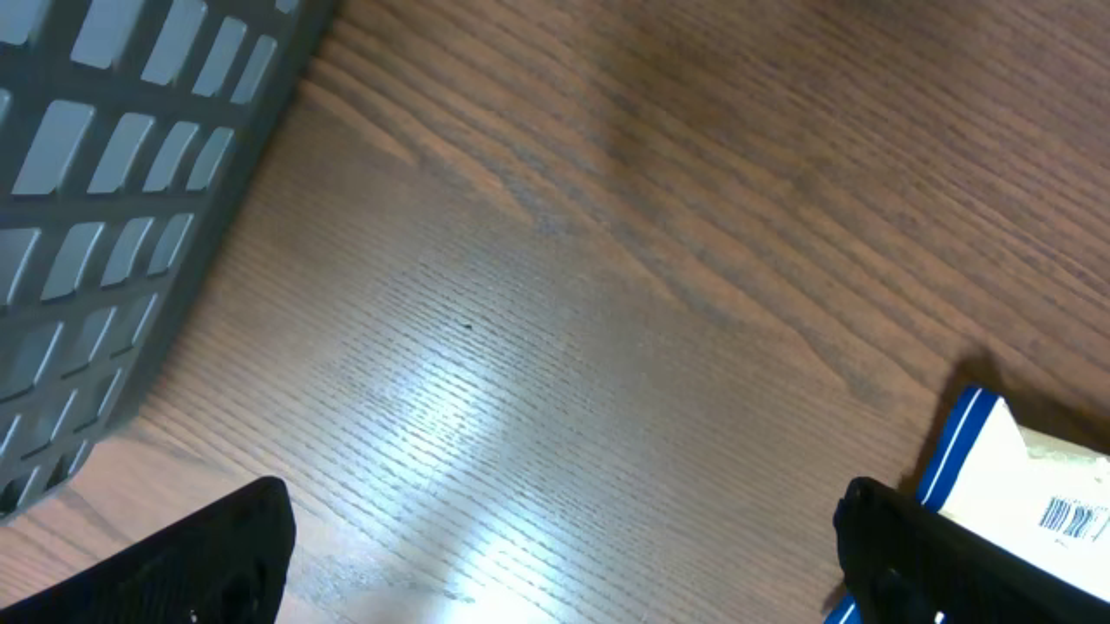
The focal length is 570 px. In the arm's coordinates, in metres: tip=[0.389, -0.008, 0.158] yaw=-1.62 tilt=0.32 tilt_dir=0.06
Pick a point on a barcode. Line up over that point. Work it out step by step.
Barcode: pixel (1072, 519)
Going straight down, the gripper lands at: (570, 336)
Gap right in the image ≈ 0.233 m
Gap up in the image ≈ -0.080 m
Image right, in the arm's axes = (cos(yaw), sin(yaw)) = (cos(-1.62), sin(-1.62)) = (-0.049, -0.999)
Image up, in the arm's axes = (-sin(yaw), cos(yaw)) = (0.999, -0.049)
Move = gap right × image right + gap up × image up = 0.233 × (-0.049, -0.999) + (-0.080) × (0.999, -0.049) = (-0.091, -0.229) m
Goal = tip + move = (0.389, -0.008) + (-0.091, -0.229) = (0.298, -0.237) m
Distance to move = √((-0.091)² + (-0.229)²) = 0.246 m
Lined up already (within 0.02 m)? 0.246 ≥ 0.02, so no
